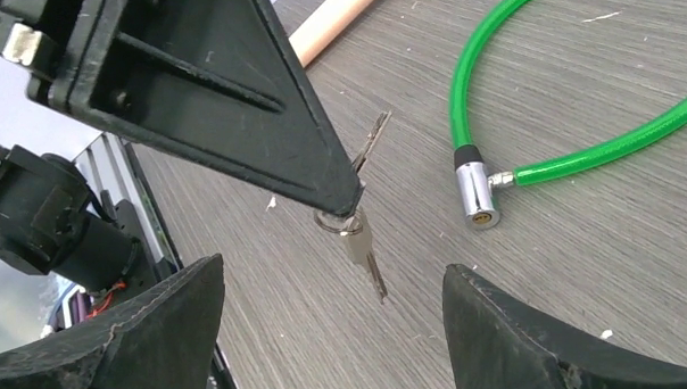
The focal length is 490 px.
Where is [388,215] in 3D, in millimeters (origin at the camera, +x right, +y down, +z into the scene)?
(32, 15, 356)

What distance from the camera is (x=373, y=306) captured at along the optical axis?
318 millimetres

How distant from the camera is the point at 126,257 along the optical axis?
45.9 cm

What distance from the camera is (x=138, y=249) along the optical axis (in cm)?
47.0

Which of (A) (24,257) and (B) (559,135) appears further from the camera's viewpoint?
(A) (24,257)

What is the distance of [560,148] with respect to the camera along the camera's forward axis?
318 millimetres

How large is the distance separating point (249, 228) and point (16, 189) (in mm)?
183

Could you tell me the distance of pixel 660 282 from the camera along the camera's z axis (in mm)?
243

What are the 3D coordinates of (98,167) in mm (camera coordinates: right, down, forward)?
(-330, -36, 657)

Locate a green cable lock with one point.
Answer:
(626, 56)

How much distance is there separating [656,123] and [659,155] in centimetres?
1.8

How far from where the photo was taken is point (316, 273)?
0.359 meters

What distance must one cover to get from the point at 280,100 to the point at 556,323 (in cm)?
9.4

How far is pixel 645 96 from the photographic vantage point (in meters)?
0.308

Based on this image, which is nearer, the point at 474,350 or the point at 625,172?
the point at 474,350

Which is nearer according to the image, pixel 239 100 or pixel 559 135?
pixel 239 100

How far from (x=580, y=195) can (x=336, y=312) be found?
17.0 cm

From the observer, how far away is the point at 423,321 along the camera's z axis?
0.295 meters
